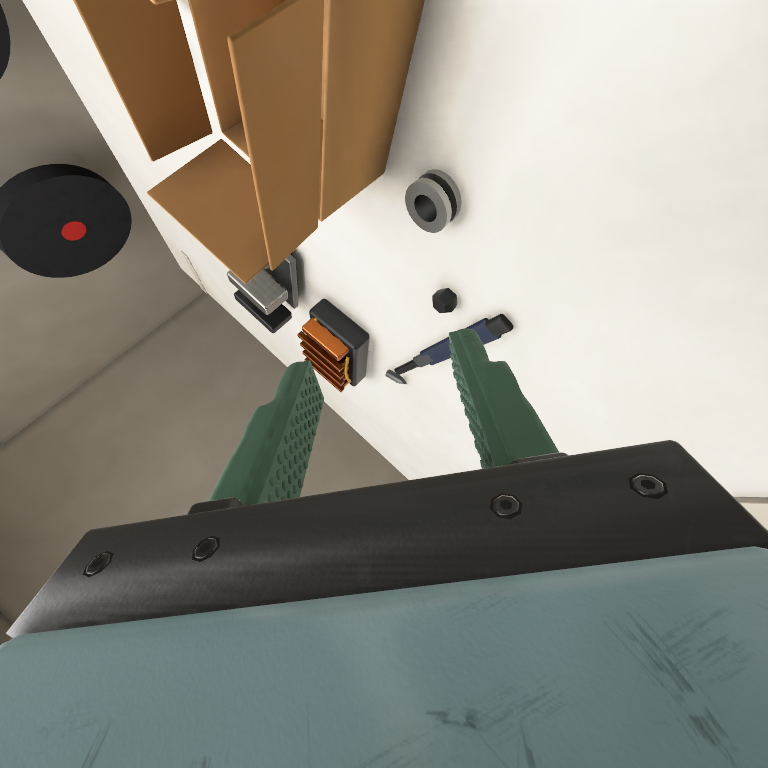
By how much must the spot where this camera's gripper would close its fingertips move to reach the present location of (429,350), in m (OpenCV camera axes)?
(0.068, -0.043, 0.402)

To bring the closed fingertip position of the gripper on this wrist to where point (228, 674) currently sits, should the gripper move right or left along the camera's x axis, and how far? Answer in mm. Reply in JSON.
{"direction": "left", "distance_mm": 19}

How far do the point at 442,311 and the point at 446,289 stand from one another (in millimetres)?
25

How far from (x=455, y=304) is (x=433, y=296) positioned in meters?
0.027

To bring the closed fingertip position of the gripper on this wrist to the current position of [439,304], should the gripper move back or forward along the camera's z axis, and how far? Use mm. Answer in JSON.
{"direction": "forward", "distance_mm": 278}

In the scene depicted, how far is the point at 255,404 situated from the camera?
2483 mm

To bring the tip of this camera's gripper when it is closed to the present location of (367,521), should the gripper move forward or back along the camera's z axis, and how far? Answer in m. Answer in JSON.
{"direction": "back", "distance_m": 0.092}

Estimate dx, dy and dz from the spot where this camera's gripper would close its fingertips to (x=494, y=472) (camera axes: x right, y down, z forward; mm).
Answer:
(19, 22, -89)

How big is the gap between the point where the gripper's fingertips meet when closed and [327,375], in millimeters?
658

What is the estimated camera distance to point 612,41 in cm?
19.5

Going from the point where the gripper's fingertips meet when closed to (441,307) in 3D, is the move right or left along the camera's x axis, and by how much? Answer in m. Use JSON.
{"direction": "right", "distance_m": 0.067}

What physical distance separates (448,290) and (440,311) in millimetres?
26

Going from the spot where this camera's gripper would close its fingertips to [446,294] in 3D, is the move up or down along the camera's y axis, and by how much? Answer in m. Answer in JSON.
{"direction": "up", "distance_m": 0.096}

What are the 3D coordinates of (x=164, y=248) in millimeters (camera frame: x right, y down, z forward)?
(-1216, -750, 2052)

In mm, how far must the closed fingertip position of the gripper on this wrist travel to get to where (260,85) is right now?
153

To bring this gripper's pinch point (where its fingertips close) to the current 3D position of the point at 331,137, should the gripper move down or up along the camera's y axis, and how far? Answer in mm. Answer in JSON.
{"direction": "up", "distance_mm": 169}

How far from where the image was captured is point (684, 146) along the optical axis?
20.5 centimetres

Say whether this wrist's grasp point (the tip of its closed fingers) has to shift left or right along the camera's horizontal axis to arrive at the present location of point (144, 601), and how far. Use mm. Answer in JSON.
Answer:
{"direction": "left", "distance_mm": 37}

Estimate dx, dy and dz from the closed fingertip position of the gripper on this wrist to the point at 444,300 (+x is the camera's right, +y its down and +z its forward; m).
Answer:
(0.070, -0.089, 0.273)

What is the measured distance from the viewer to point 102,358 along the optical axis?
2.296 meters
